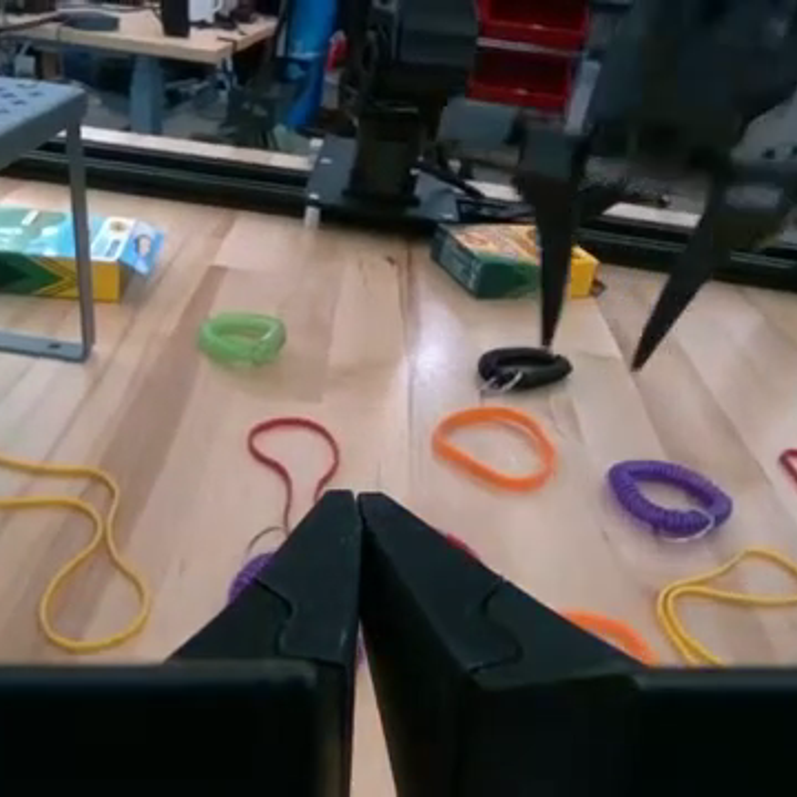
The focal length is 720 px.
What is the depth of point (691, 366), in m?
0.455
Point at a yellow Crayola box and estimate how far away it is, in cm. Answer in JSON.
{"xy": [18, 244], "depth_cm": 43.2}
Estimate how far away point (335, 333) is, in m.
0.439
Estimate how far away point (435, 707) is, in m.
0.066
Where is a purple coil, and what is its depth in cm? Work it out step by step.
Location: (678, 523)
Opposite edges: (624, 462), (712, 529)
Apparent size = √((712 − 624)² + (529 − 462)²) = 111 px
Real size ≈ 4.8 cm
Depth = focal length × real size / apparent size = 720 × 4.8 / 111 = 31.1 cm
